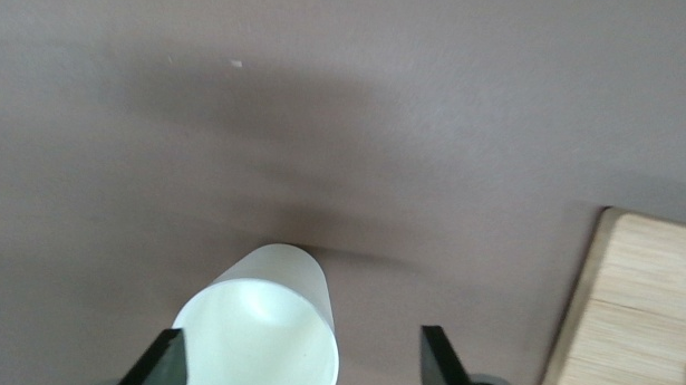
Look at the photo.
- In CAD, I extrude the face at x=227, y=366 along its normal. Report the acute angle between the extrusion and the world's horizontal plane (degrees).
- 13 deg
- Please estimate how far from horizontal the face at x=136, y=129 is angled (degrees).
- 0 deg
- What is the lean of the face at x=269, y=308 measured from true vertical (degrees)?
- 88 deg
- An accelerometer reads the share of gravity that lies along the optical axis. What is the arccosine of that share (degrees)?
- 11 deg
